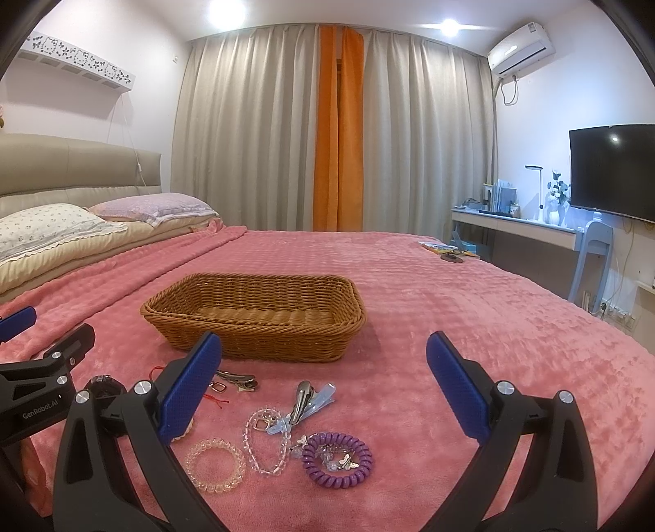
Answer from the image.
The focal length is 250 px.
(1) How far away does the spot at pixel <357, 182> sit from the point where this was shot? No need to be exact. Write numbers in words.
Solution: Two hundred four centimetres.
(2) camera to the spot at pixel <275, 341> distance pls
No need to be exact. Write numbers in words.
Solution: Twenty-seven centimetres.
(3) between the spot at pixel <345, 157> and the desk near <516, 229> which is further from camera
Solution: The spot at pixel <345, 157>.
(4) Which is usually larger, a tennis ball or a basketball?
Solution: A basketball is usually larger than a tennis ball.
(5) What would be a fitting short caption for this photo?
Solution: Robot grippers over a bed with trinkets
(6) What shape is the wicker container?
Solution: It is roughly rectangular with rounded corners and flared sides.
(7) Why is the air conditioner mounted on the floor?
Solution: It isn't on the floor; it is mounted high on the wall near the ceiling.
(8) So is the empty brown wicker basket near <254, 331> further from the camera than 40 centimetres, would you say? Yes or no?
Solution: No.
